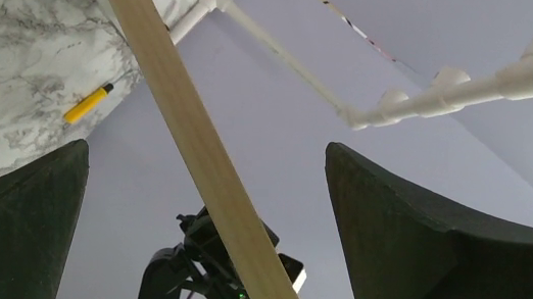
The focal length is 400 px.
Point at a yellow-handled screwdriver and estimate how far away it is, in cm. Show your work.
Pixel: (91, 101)
Endpoints: (66, 121), (113, 85)
Size in the image = √((113 − 66)² + (121 − 85)²) = 59 px
True size ≈ 10.1 cm
Distance from the camera = focal length × true size ÷ size in the image = 400 × 10.1 ÷ 59 = 68.5 cm
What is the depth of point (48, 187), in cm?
11.4
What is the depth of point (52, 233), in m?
0.117
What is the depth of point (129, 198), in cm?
88.7
